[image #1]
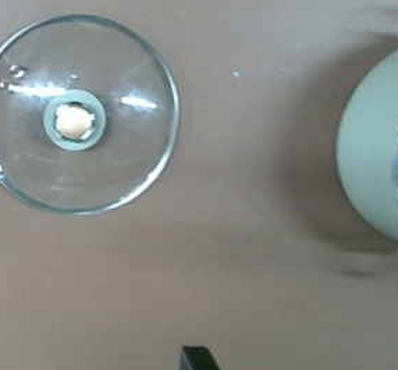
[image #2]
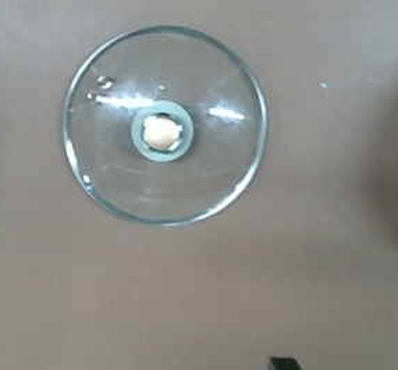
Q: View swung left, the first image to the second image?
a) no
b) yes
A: b
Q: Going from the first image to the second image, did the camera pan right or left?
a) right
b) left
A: b
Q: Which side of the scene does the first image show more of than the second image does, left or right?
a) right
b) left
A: a
